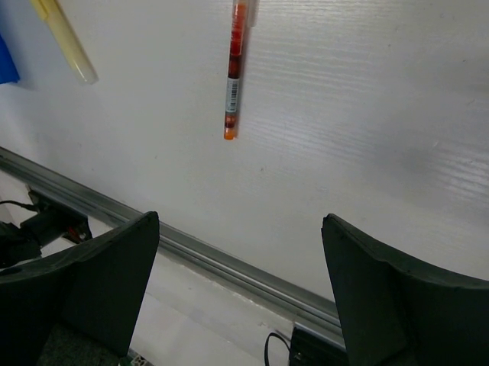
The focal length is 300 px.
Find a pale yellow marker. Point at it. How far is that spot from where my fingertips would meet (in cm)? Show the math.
Where the fingertips would meet: at (239, 219), depth: about 14.9 cm
Pale yellow marker: at (89, 75), depth: about 34.4 cm
Ahead = object depth - fingertip depth = 34.4 - 14.9 = 19.5 cm
Right of the fingertips: about -18.2 cm
Down from the fingertips: about -14.1 cm
Straight-line distance = sqrt(ahead^2 + right^2 + down^2) = sqrt(19.5^2 + (-18.2)^2 + (-14.1)^2) = 30.2 cm
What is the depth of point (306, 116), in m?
0.234
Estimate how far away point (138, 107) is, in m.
0.332
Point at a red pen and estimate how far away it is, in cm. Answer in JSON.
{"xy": [238, 22], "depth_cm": 21.9}
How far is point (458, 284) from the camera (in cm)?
6.3
